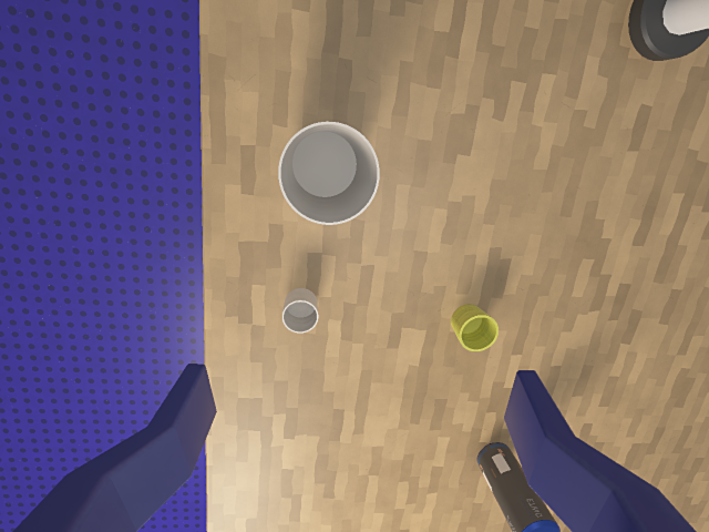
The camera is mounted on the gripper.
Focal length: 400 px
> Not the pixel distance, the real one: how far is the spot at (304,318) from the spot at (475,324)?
22 cm
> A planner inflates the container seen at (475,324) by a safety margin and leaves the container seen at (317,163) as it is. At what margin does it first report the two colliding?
20 cm
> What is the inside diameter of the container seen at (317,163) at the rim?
8 cm
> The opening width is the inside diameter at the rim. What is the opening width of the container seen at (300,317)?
4 cm
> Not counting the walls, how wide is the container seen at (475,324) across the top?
4 cm
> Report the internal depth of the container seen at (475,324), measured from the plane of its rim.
4 cm
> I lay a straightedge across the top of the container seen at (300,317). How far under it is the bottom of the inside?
4 cm
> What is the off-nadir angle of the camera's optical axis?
20 deg
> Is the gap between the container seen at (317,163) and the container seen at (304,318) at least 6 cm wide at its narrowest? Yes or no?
Yes
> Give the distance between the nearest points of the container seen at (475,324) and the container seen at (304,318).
17 cm
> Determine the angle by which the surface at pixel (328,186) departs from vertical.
90 deg
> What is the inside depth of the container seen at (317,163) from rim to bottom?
11 cm
